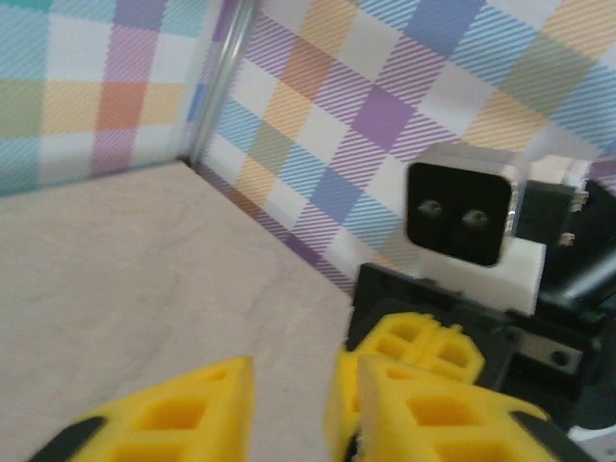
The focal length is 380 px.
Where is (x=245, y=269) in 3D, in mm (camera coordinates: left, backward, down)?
(98, -658, 65)

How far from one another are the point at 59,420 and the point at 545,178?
448 millimetres

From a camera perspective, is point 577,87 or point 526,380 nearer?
point 526,380

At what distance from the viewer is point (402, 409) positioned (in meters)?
0.065

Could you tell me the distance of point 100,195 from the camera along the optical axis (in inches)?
25.07

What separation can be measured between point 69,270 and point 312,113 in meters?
0.495

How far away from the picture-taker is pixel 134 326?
1.570 feet

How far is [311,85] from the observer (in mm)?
720

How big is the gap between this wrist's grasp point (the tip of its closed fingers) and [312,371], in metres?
0.490

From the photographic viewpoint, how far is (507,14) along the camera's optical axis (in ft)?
1.801

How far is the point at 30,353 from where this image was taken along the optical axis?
0.400m

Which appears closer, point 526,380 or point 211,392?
point 211,392

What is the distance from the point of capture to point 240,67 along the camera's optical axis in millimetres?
779

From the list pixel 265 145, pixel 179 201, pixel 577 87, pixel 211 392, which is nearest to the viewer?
pixel 211 392

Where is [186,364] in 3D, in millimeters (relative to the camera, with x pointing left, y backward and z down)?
(146, -471, 165)

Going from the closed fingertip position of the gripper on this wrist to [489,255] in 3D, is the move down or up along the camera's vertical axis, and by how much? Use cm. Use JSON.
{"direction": "up", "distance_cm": 2.6}

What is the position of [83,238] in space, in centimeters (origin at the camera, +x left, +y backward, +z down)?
(32.2, -55.0, 0.9)

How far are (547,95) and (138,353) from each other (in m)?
0.670

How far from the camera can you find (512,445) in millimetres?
55

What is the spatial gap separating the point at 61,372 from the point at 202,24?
606 mm

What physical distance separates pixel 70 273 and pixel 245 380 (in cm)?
51.3

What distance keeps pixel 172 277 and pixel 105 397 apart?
202 mm

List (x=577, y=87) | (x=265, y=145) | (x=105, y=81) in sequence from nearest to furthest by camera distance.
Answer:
(x=577, y=87) < (x=105, y=81) < (x=265, y=145)

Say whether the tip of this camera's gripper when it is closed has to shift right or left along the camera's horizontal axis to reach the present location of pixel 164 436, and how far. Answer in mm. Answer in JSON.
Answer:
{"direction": "left", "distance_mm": 22}

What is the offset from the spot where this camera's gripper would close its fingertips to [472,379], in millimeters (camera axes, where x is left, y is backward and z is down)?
(-56, -32, 14)

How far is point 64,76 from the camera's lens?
1.757ft

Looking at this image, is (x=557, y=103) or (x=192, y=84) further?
(x=192, y=84)
